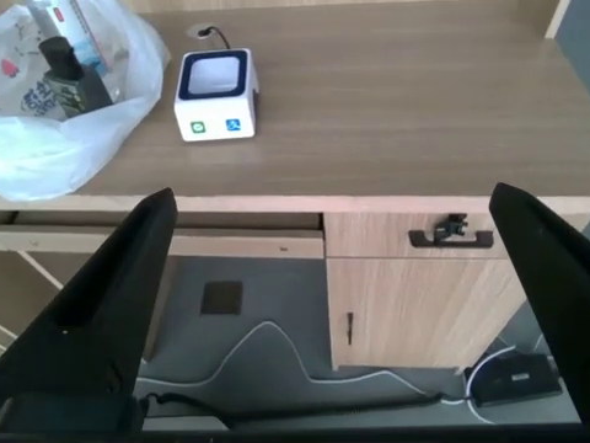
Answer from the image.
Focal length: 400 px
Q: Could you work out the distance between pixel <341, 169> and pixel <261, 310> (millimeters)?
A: ~702 mm.
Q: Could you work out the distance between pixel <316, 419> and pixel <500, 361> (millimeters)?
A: ~547 mm.
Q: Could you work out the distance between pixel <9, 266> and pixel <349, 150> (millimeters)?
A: ~909 mm.
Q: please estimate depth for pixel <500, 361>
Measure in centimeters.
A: ~112.2 cm.
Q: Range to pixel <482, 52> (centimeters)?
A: ~62.1 cm.
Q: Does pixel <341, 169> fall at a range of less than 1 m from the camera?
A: Yep.
